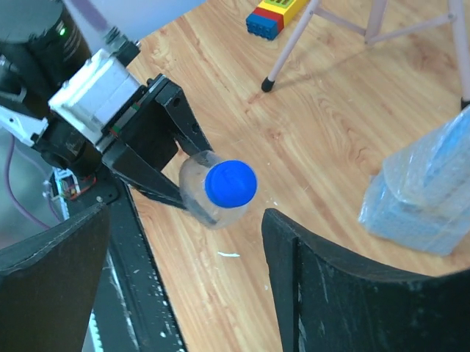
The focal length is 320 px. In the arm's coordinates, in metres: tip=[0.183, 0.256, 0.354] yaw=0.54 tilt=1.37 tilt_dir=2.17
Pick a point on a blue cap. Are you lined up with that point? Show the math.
Blue cap: pixel (231, 179)
Where the gripper would land, going straight down: (254, 295)
Offset right in the picture ≈ 0.018 m (measured in the arm's xy plane; from this camera angle, the point appears left of the landing spot)
Offset up in the picture ≈ 0.032 m
Picture right, in the arm's axes = (cos(yaw), sin(yaw)) = (cos(0.54), sin(0.54)) = (0.858, 0.514)
Picture up, in the arm's axes = (-sin(yaw), cos(yaw)) = (-0.514, 0.858)
Move = offset right · picture right + offset up · picture up = 0.018 · (0.858, 0.514) + 0.032 · (-0.514, 0.858) = (-0.001, 0.037) m
Target = tip + move = (0.183, 0.256) + (-0.001, 0.037) = (0.182, 0.293) m
Length of the move = √((-0.001)² + 0.037²) = 0.037 m
Lined up (within 0.02 m)? 0.037 ≥ 0.02, so no
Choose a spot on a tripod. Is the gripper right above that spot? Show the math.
Tripod: pixel (452, 17)
Where the gripper would land, going straight down: (254, 295)
Offset right in the picture ≈ 0.280 m
Offset up in the picture ≈ 0.297 m
Picture right, in the arm's axes = (cos(yaw), sin(yaw)) = (cos(0.54), sin(0.54)) = (0.858, 0.514)
Picture up, in the arm's axes = (-sin(yaw), cos(yaw)) = (-0.514, 0.858)
Move = offset right · picture right + offset up · picture up = 0.280 · (0.858, 0.514) + 0.297 · (-0.514, 0.858) = (0.088, 0.399) m
Target = tip + move = (0.183, 0.256) + (0.088, 0.399) = (0.271, 0.655) m
Length of the move = √(0.088² + 0.399²) = 0.409 m
Lined up (within 0.02 m)? 0.409 ≥ 0.02, so no
